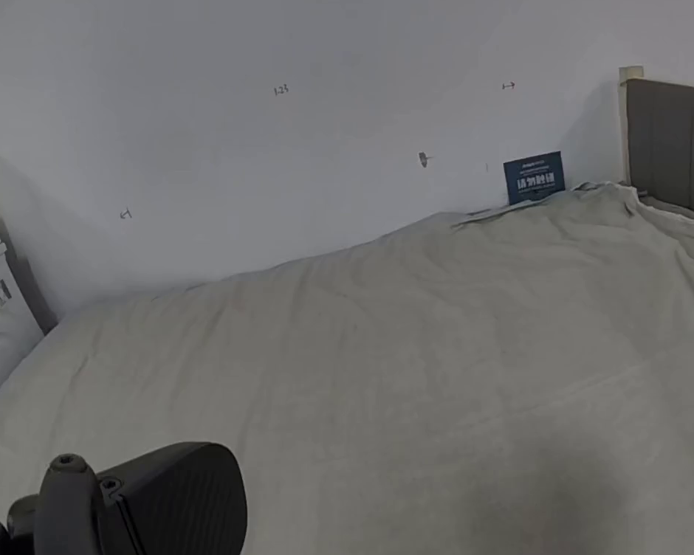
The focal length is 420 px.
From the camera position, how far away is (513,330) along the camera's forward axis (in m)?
0.625

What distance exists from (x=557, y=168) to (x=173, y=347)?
1129 millimetres

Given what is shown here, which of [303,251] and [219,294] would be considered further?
[303,251]

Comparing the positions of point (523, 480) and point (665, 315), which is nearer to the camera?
point (523, 480)

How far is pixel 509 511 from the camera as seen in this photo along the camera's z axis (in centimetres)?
39.2

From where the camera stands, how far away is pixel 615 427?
1.344 ft

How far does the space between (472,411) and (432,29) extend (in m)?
0.924

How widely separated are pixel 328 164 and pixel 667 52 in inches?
42.22

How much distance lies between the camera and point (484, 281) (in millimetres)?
777

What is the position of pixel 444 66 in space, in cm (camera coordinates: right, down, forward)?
(23.0, -55.5, 98.8)

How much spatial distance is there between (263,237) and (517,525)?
1064 mm

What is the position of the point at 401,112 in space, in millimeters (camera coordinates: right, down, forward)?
(130, -439, 1062)

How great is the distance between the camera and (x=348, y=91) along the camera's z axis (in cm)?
105.3

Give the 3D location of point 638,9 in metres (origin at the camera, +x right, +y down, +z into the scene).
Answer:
(0.770, -0.766, 0.807)

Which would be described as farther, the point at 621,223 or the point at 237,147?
the point at 237,147

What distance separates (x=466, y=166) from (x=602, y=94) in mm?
455

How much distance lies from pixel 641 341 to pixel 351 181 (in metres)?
0.872

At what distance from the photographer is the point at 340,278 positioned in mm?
1006

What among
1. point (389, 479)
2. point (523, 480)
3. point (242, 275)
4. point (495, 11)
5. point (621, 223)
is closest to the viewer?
point (523, 480)

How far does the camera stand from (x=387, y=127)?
1086 mm

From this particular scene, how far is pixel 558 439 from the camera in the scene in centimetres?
43.7

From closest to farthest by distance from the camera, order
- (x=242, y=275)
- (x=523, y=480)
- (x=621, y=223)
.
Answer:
1. (x=523, y=480)
2. (x=621, y=223)
3. (x=242, y=275)

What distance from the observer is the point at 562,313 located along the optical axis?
612 mm
